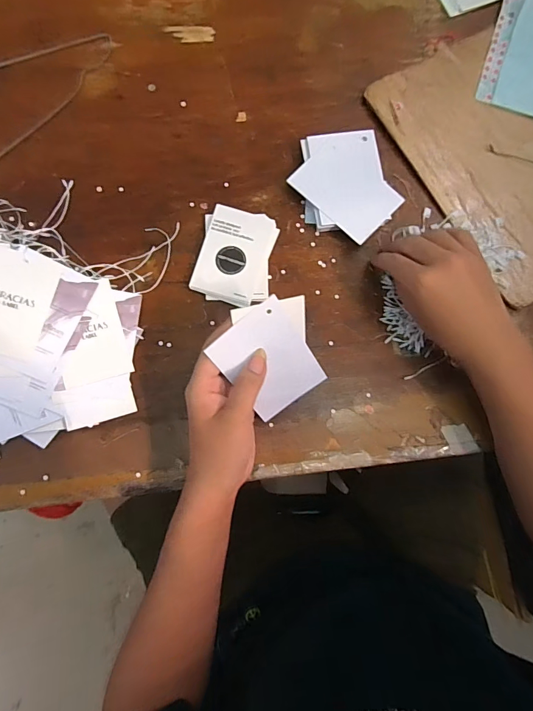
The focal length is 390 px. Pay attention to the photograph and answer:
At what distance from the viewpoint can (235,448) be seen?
30.2 centimetres

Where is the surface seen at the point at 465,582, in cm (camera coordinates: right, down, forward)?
(24.6, 27.9, 48.4)

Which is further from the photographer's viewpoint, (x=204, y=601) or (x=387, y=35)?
(x=387, y=35)

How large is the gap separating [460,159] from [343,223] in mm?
154

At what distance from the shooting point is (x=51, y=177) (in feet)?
1.329

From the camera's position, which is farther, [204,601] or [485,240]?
[485,240]

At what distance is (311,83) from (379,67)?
0.261 feet

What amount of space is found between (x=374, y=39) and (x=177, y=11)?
22.5cm

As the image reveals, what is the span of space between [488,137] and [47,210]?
0.471m

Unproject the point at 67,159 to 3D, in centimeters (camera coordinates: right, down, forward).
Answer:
(-20.7, -20.3, 40.8)

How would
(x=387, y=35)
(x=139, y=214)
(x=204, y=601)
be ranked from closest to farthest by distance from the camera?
(x=204, y=601), (x=139, y=214), (x=387, y=35)

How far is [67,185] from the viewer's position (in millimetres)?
404

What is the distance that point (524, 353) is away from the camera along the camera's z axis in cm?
32.4

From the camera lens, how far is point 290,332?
1.068ft

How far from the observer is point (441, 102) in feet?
1.399

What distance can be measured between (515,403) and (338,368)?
14.9 centimetres

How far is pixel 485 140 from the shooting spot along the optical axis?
0.423 metres

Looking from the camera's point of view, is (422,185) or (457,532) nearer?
(422,185)

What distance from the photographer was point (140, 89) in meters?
0.427

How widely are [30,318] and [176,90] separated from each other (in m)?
0.291

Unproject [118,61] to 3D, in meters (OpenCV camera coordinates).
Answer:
(-0.162, -0.323, 0.432)

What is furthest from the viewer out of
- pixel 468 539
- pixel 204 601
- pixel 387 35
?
pixel 468 539

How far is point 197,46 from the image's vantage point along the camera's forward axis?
0.440 m
